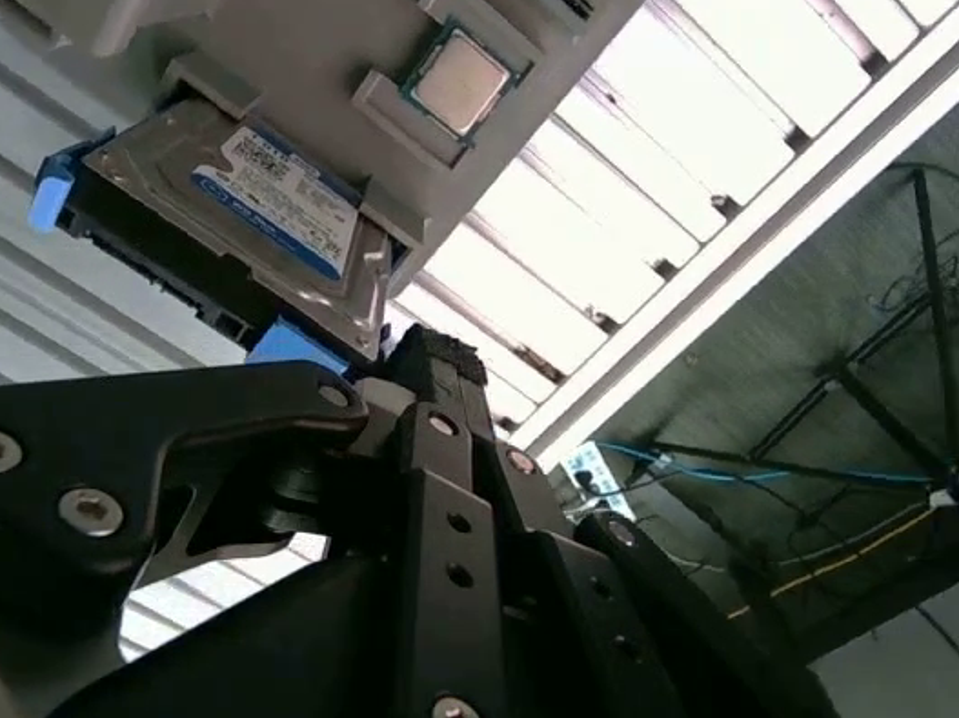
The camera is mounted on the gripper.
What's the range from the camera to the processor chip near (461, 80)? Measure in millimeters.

305

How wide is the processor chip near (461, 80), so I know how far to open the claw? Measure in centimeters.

3.4

